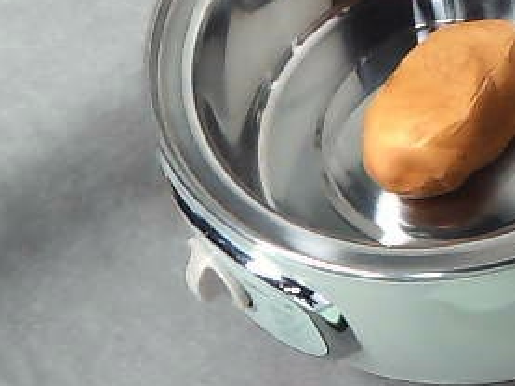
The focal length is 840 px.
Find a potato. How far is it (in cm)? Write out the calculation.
Location: (456, 101)
Edges: (402, 60), (497, 154)
Size in pixels = √((497 − 402)² + (154 − 60)²) = 134 px
Actual size ≈ 5.8 cm
Distance from the camera = focal length × actual size / size in pixels = 840 × 5.8 / 134 = 36.4 cm
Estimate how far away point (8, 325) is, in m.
0.48
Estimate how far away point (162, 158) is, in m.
0.35
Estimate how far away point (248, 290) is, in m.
0.34
